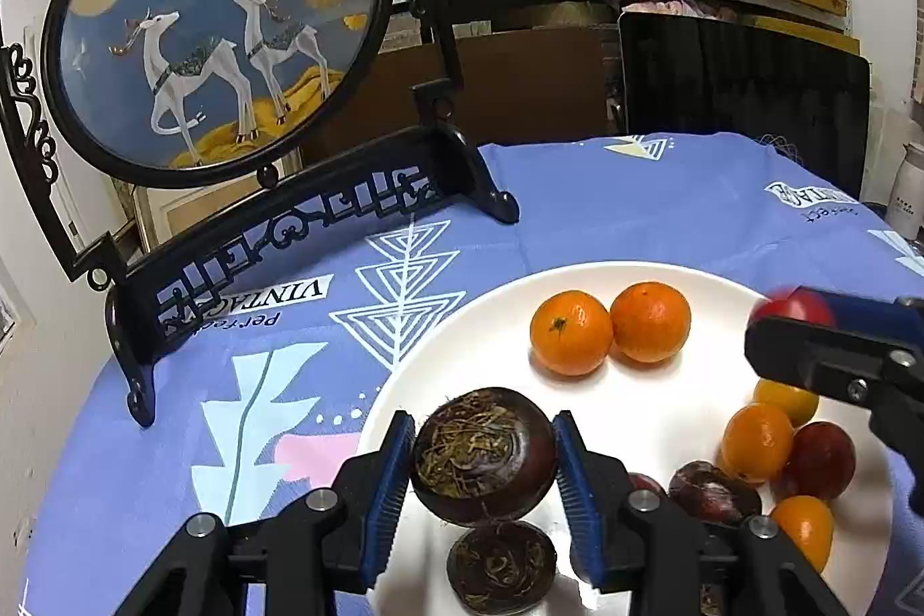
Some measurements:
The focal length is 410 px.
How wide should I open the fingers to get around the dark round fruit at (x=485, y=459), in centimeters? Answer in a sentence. In reality, the dark round fruit at (x=485, y=459) is 3.8 cm wide.
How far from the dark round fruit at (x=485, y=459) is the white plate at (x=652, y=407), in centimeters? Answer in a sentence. The white plate at (x=652, y=407) and the dark round fruit at (x=485, y=459) sit about 13.3 cm from each other.
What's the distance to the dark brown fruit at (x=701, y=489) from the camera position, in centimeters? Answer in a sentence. From the viewpoint of this photo, the dark brown fruit at (x=701, y=489) is 12.5 cm away.
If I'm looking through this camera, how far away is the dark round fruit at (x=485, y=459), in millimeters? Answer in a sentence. The range from the camera to the dark round fruit at (x=485, y=459) is 99 mm.
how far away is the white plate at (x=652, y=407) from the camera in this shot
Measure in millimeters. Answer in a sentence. In this image, the depth of the white plate at (x=652, y=407) is roughly 198 mm.
